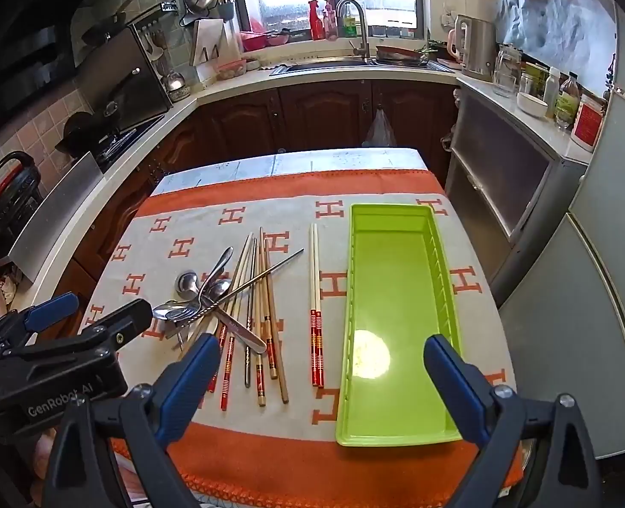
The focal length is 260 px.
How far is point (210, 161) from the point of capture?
107.0cm

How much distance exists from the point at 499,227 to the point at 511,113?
369mm

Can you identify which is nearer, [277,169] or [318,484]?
[318,484]

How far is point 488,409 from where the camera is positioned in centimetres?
5.9

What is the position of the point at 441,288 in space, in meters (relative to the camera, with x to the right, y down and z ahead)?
(0.151, 0.040, 0.278)

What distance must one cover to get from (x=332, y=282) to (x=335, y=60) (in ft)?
4.235

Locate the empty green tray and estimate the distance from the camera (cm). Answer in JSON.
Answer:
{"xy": [389, 310], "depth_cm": 29.8}

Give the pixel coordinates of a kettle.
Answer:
[475,48]

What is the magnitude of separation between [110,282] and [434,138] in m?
1.242

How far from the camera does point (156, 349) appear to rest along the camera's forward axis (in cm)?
29.9

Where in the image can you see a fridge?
(612, 267)

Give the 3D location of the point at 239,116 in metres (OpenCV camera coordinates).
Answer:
(-0.310, -0.579, 0.959)

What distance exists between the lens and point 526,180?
513mm

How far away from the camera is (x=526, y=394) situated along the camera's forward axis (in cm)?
47.5

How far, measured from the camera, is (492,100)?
1.825 ft

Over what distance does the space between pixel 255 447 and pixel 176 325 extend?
0.625 ft

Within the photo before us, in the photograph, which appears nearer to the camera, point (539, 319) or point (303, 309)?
point (303, 309)

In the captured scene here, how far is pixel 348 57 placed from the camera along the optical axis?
1.113 meters

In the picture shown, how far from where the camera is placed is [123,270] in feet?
1.344

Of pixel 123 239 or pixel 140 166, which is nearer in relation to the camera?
pixel 123 239
